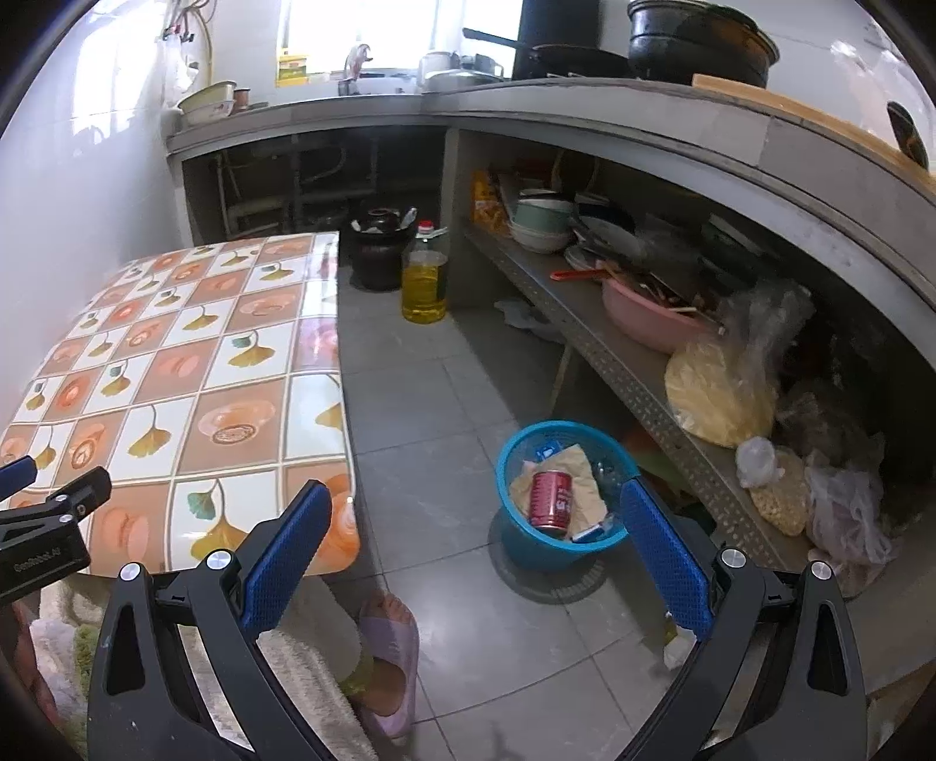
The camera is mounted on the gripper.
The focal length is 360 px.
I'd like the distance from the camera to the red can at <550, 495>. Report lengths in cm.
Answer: 51 cm
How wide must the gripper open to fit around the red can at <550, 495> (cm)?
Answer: 6 cm
